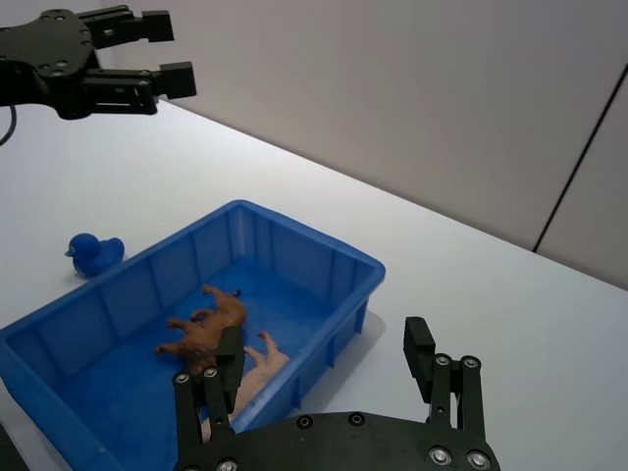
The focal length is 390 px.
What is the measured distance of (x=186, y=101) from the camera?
2.654 feet

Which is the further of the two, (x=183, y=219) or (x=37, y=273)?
(x=183, y=219)

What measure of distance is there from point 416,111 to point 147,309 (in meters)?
0.399

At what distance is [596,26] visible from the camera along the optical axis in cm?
35.9

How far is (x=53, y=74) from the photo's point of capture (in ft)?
0.646

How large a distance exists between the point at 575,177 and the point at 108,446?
1.661 feet

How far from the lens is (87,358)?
0.312 m

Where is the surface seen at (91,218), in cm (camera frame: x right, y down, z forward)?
(-28.1, -2.3, 49.0)

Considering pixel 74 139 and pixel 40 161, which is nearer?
pixel 40 161

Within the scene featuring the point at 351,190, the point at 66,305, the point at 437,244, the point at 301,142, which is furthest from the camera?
the point at 301,142

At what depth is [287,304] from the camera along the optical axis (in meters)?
0.384

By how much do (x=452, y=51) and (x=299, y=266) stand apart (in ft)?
1.012

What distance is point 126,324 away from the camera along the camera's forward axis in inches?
13.10

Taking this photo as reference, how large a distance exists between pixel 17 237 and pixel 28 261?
0.054m

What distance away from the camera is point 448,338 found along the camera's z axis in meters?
0.362

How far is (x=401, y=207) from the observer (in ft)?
1.797

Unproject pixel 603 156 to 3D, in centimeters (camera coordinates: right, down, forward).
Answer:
(30.3, -8.3, 39.7)

